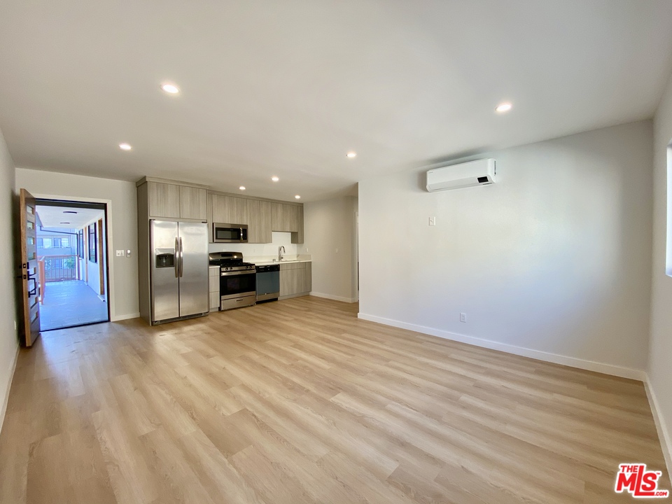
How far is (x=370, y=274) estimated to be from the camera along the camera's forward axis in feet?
15.4

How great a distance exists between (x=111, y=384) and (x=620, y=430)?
4.29m

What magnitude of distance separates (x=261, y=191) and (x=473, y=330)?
483 centimetres

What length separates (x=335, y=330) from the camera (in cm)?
416

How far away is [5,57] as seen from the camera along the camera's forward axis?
1586mm

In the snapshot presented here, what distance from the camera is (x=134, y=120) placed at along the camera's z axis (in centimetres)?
240

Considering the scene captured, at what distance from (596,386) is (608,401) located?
0.27 meters

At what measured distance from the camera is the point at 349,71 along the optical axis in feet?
5.78

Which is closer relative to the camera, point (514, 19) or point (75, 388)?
point (514, 19)

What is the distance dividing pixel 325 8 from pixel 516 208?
3.02m

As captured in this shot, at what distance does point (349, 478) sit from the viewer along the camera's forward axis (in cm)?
150

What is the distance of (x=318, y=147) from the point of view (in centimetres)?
314

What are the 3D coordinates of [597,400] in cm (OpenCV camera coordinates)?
(225, 127, 224)

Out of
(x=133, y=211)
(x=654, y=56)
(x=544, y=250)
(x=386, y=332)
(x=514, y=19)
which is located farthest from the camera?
(x=133, y=211)

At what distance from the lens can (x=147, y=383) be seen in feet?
8.38

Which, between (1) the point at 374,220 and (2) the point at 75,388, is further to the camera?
(1) the point at 374,220

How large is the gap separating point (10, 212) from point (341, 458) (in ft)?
15.7

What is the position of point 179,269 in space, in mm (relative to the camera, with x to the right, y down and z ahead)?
(-2844, 312, 4738)

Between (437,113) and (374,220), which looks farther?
(374,220)

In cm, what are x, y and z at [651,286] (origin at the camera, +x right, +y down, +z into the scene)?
(297, 33, 246)

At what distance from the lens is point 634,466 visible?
1.58 metres

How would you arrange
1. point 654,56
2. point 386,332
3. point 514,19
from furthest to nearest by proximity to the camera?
point 386,332 > point 654,56 > point 514,19

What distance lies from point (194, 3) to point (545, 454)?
3.24 metres
